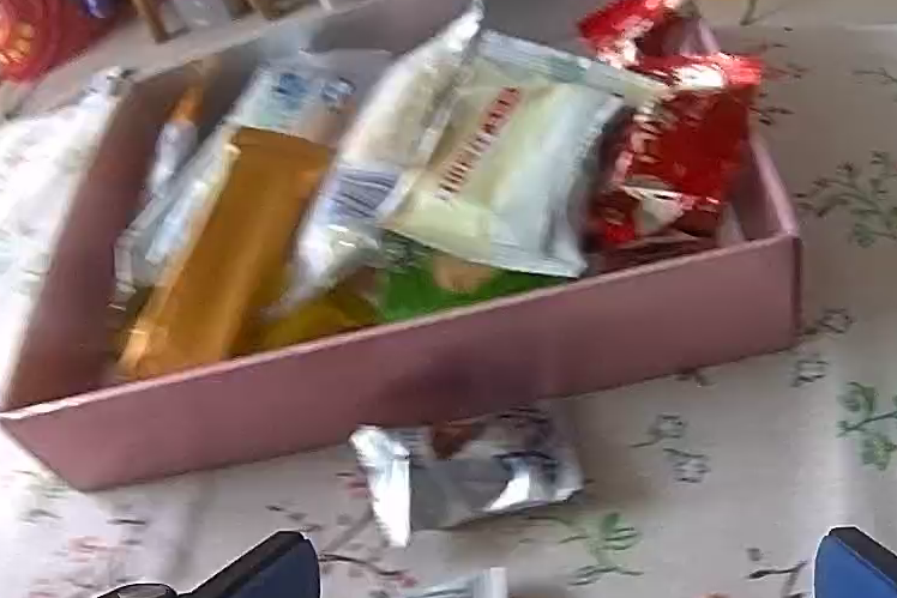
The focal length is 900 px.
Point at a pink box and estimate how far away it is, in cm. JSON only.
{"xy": [703, 308], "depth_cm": 24.3}
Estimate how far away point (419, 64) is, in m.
0.296
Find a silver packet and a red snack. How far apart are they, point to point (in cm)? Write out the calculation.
Silver packet: pixel (431, 476), depth ~ 23.6 cm
Red snack: pixel (670, 179), depth ~ 24.7 cm
Difference in the image plane ~ 10.4 cm
Depth difference = 24.7 - 23.6 = 1.1 cm
Straight-line distance = sqrt(difference in the image plane**2 + depth difference**2) = sqrt(10.4**2 + 1.1**2) = 10.5 cm
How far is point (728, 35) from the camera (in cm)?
37.4
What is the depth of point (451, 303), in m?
0.263
